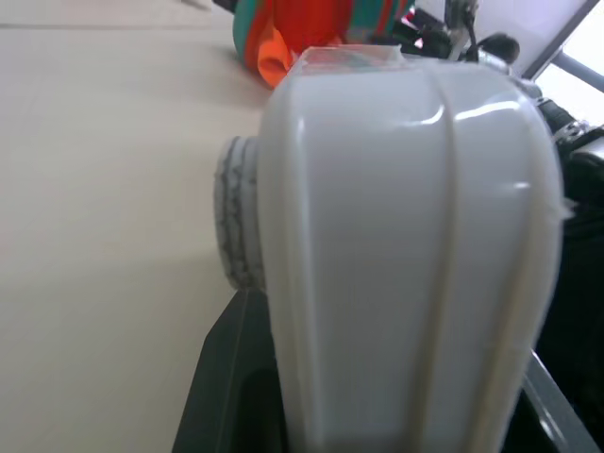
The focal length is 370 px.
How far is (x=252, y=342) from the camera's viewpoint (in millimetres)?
63

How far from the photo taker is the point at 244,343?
6.3 cm

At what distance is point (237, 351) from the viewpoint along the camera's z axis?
62 millimetres
